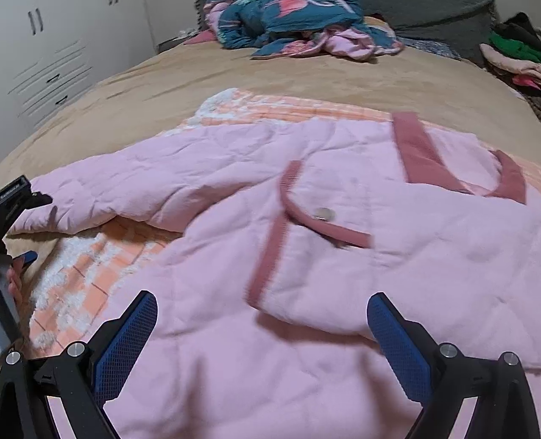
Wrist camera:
lens-to-pink quilted jacket at (349, 267) distance ... 15.9 centimeters.
the orange-and-white blanket at (103, 267) depth value ... 22.9 centimeters.
camera range gap the point at (124, 78) over the snap button at (324, 213) ... 69.6 centimeters.
the point at (162, 280) depth ... 18.5 centimeters.
foreground pick, the point at (225, 334) vs the tan bed at (137, 102) ... The point at (225, 334).
the point at (87, 301) distance from viewpoint ... 20.0 centimeters.
